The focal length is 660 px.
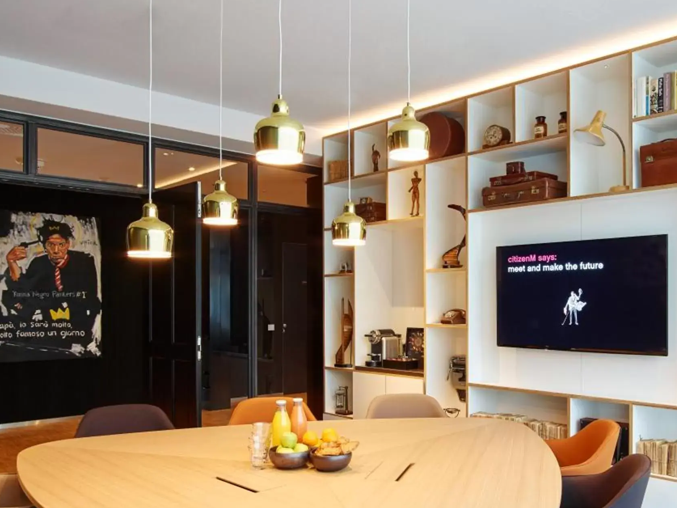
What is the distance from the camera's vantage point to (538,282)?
4.77 meters

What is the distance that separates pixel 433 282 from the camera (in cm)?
561

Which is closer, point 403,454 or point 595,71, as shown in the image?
point 403,454

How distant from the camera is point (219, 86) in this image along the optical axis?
5.42 m

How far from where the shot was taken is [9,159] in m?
5.16

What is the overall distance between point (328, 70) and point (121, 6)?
1514 mm

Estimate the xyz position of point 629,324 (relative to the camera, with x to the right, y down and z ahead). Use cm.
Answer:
(193, 47, 423)

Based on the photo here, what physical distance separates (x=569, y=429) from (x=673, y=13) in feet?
9.03

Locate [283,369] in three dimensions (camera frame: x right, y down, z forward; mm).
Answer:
(-707, 1533, 8733)

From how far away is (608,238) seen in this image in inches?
174

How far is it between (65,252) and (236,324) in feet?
7.09

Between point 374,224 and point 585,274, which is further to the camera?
point 374,224

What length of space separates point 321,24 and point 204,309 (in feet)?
8.42

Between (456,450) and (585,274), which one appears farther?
(585,274)

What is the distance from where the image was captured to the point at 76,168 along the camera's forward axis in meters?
5.46

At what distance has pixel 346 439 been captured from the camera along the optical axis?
128 inches

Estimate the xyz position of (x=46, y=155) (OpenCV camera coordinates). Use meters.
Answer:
(-2.21, -0.74, 5.35)

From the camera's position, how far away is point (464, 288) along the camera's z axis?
5449mm

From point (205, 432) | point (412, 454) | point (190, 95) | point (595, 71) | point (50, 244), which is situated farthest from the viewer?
point (50, 244)

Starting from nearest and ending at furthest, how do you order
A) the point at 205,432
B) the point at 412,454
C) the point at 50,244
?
the point at 412,454 → the point at 205,432 → the point at 50,244

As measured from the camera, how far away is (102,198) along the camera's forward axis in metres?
8.34

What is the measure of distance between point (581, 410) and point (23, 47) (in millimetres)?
4523

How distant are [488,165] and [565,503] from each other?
3.08m
